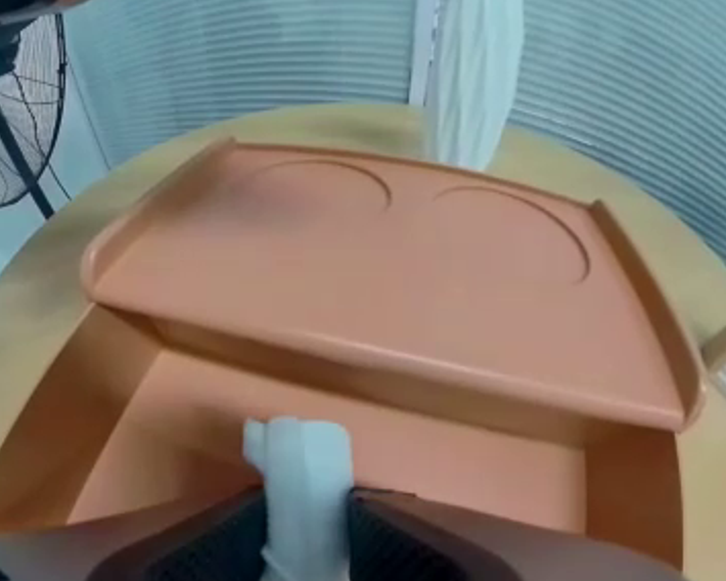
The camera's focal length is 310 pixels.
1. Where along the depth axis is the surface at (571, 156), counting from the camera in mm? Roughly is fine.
552 mm
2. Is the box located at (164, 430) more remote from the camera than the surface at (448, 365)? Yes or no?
Yes
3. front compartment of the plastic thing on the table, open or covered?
Open at the top
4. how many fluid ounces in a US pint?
There are 16 US fluid ounces in a US pint.
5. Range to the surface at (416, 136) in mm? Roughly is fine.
480 mm
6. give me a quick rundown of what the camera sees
An orange plastic box with a raised flat top and a front compartment sits on a light, rounded tabletop. A pale object is at the gripper in the foreground, and another tall whitish object stands behind the box. Ribbed bluish panels and part of a fan are in the background.
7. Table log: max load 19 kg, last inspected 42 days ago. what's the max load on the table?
19 kg
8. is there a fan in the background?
Yes, part of a fan is visible at the left edge.
